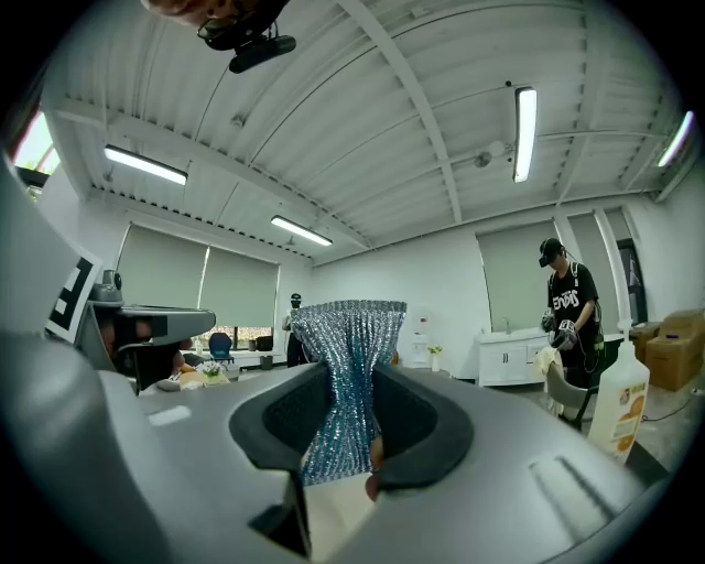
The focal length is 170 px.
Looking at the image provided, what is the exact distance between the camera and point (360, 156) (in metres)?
1.597

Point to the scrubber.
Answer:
(346, 375)

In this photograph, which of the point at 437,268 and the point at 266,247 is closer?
the point at 437,268

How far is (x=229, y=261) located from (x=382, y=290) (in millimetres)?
3331

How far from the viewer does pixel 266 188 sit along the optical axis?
1770 millimetres

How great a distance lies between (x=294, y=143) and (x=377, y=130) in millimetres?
849

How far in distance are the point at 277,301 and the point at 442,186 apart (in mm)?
4020

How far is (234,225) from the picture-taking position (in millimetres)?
2723

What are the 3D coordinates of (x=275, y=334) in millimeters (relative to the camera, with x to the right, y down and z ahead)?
(-1850, 1231, 3667)

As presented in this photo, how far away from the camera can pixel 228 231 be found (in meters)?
2.886

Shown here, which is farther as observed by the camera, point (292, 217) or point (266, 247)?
point (266, 247)

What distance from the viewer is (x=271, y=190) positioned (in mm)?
1831

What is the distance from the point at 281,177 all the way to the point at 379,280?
2544 millimetres

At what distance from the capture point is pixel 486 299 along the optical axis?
2191 millimetres

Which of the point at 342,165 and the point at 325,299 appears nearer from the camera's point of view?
the point at 342,165

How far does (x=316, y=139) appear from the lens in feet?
4.443

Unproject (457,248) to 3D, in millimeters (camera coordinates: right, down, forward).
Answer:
(1824, -604, 2595)

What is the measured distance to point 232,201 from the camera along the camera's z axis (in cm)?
209.2
